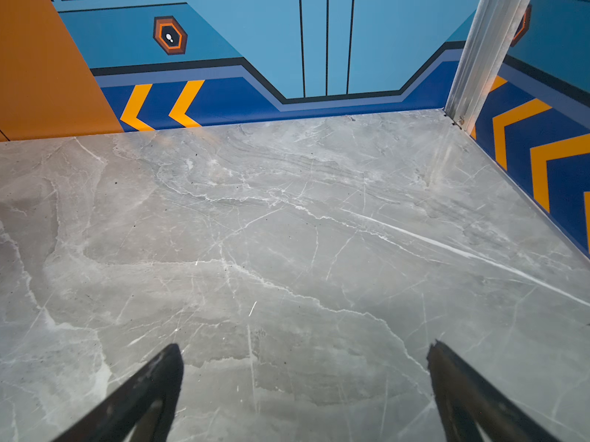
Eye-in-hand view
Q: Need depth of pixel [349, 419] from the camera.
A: Estimated at 14.9 centimetres.
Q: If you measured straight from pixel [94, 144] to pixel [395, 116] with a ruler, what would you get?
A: It's about 46.6 centimetres.
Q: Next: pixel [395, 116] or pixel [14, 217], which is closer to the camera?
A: Pixel [14, 217], by the look of it.
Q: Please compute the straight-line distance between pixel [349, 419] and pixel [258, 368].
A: I'd say 6.4 centimetres.
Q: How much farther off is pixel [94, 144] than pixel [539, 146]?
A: Close to 8.8 centimetres.
